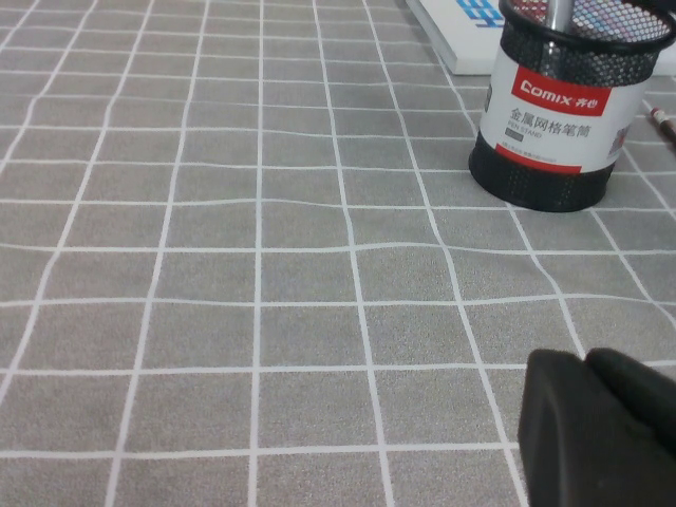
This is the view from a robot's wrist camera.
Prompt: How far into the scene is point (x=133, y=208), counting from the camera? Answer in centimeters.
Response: 35.6

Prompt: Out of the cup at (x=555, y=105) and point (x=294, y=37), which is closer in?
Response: cup at (x=555, y=105)

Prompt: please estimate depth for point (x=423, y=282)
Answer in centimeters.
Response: 30.8

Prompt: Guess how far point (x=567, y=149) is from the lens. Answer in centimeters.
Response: 33.3

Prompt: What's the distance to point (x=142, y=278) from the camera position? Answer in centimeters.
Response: 31.1

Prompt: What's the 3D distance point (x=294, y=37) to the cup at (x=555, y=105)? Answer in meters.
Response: 0.288

